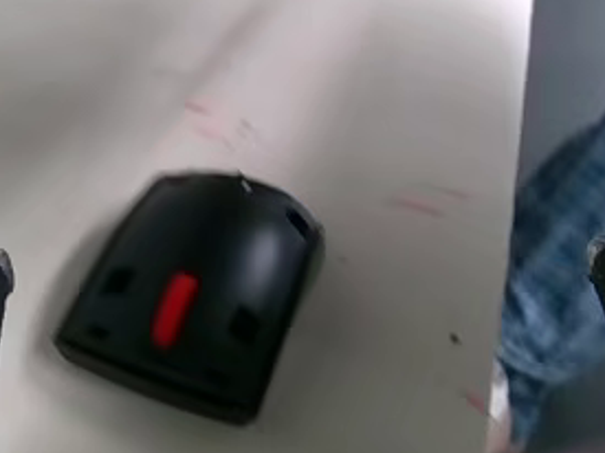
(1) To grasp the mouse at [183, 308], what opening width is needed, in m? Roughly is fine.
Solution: About 0.06 m.
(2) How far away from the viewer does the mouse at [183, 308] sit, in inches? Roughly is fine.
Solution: I'd say 9 in.
